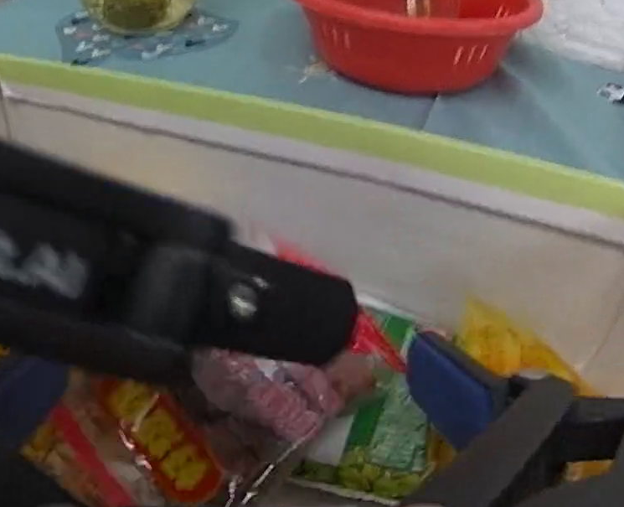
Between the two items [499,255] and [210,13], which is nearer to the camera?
[499,255]

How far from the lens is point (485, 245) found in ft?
0.695

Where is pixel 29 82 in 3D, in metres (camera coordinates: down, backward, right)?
(-0.071, -0.239, -0.119)

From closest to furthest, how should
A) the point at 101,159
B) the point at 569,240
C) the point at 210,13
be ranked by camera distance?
the point at 569,240, the point at 101,159, the point at 210,13

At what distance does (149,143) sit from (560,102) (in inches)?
11.89

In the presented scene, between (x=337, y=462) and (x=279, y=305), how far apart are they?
99 mm

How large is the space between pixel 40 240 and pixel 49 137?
0.756 feet

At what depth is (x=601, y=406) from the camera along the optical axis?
91mm

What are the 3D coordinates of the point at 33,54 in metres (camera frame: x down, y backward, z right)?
(-0.156, -0.443, -0.220)

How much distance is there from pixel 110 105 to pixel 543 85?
323 millimetres

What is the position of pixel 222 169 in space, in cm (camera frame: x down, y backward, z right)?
(-3.1, -23.2, -3.4)

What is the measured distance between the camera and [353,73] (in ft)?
1.333

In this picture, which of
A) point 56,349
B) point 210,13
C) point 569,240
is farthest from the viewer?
point 210,13

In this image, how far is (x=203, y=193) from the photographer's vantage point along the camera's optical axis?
0.242 m

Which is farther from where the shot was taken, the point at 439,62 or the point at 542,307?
the point at 439,62

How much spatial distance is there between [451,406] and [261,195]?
133 millimetres

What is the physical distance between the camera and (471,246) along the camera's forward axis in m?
0.215

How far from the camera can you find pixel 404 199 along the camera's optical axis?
212 millimetres

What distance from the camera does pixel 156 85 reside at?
0.716 feet

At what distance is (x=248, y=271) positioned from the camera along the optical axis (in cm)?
9.4

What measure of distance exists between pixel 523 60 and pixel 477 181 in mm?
308

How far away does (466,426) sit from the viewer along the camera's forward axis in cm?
11.4

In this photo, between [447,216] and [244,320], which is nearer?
[244,320]
